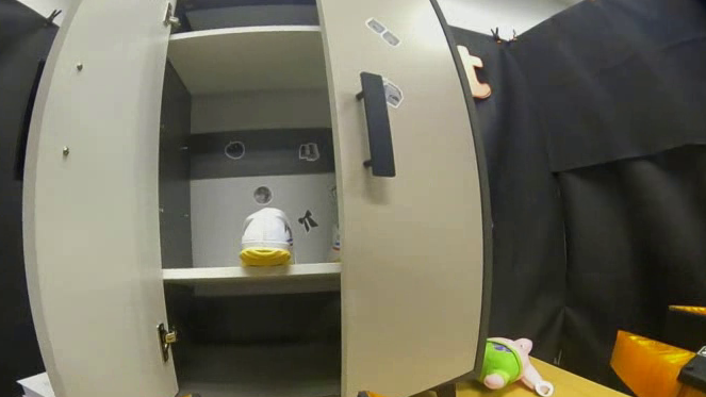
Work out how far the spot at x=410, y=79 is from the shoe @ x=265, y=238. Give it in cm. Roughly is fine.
approx. 33 cm
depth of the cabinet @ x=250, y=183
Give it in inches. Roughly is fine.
approx. 29 in
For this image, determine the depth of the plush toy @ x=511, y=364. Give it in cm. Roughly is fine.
approx. 57 cm
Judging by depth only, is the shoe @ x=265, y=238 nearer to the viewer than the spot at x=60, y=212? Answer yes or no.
no
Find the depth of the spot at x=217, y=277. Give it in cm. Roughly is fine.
approx. 43 cm
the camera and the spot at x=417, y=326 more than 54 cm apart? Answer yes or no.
no
